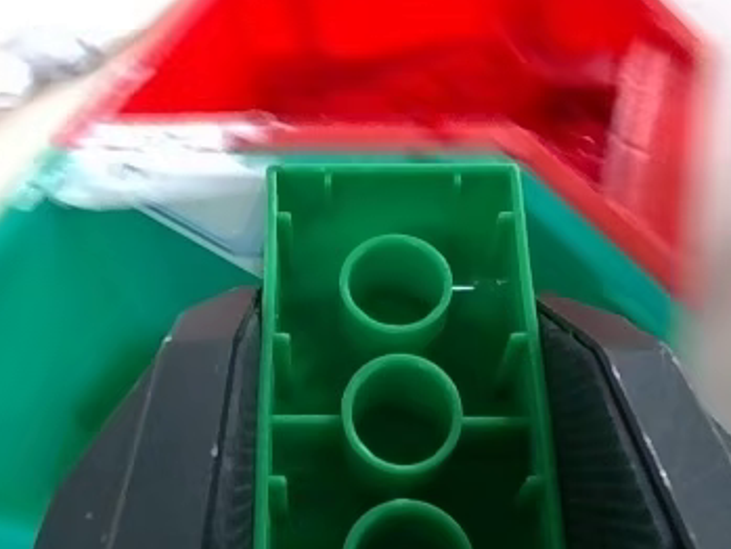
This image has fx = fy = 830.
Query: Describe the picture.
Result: A dark gripper holds a green toy brick with its hollow underside showing, above blurry red and green bins.
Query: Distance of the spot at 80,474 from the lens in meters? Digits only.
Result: 0.060
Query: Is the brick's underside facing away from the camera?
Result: No, its underside faces the camera.
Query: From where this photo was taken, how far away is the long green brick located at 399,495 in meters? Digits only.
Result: 0.078
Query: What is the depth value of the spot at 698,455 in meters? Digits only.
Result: 0.062
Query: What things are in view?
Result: A green toy brick, two dark gripper fingers, a red bin, a green bin and some blurry clear or whitish material.
